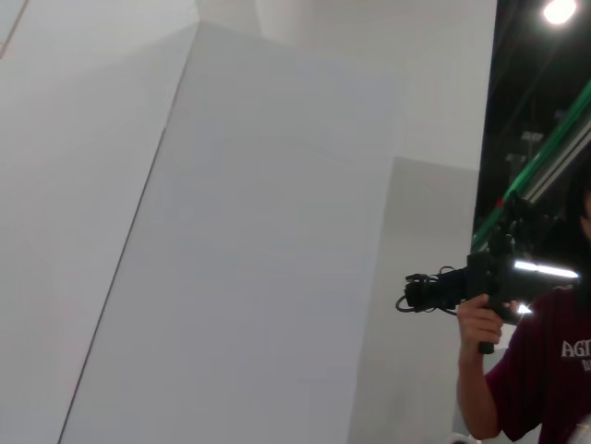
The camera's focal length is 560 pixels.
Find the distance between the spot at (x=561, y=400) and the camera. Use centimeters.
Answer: That's 102.6 centimeters.
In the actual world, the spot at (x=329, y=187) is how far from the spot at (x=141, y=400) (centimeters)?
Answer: I get 44.5 centimeters.
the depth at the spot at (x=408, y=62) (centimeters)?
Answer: It's roughly 225.3 centimeters from the lens.
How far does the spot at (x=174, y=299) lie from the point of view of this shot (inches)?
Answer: It's 34.8 inches away.
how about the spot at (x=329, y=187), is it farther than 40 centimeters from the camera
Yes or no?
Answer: Yes.
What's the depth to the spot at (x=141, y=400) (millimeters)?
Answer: It's 829 millimeters away.
